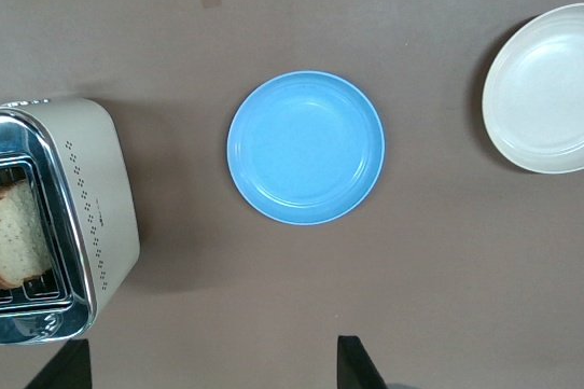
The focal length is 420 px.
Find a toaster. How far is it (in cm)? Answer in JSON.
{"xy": [94, 211], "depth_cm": 44.9}
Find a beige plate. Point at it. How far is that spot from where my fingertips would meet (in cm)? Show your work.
Where the fingertips would meet: at (216, 345), depth ~ 16.4 cm
Beige plate: at (538, 92), depth ~ 50.3 cm
Forward = object depth - fingertip depth = 50.3 - 16.4 = 33.9 cm
Right of the fingertips ~ 37.0 cm
Down from the fingertips ~ -17.9 cm
Straight-line distance = sqrt(forward**2 + right**2 + down**2) = sqrt(33.9**2 + 37.0**2 + (-17.9)**2) = 53.3 cm
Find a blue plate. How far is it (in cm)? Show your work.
Position in the image: (306, 148)
Edges: (226, 148), (385, 148)
Apparent span = 385 - 226 = 159 px
Actual span ~ 20.0 cm
Depth = focal length * actual span / apparent span = 420 * 20.0 / 159 = 52.8 cm
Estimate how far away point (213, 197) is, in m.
0.577
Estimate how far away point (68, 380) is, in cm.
13.1
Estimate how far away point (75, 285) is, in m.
0.427
